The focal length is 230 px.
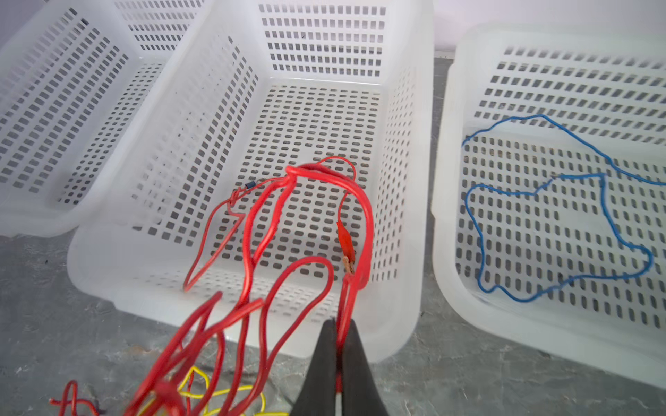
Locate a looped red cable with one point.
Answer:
[252, 234]

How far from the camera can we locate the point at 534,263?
23.6cm

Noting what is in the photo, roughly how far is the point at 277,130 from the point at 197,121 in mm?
100

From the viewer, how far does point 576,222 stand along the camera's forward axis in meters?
0.247

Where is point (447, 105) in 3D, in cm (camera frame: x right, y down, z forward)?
(9.3, -7.3, 19.5)

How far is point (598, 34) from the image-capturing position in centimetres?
21.1

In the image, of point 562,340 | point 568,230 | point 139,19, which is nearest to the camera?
point 562,340

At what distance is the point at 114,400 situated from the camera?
0.761 feet

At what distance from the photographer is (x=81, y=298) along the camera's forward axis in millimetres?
274

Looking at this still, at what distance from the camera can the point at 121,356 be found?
0.808ft

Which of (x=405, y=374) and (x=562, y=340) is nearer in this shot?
(x=562, y=340)

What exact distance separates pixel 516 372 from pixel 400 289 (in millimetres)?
163

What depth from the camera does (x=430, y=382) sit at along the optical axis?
21.3 centimetres

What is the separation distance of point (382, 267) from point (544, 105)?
254 millimetres

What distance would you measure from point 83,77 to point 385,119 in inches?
18.05

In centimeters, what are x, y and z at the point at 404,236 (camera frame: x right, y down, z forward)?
(4.8, 2.4, 16.4)

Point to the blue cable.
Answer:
[540, 191]

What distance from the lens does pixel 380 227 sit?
231 mm

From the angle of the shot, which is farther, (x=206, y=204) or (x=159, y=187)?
(x=206, y=204)
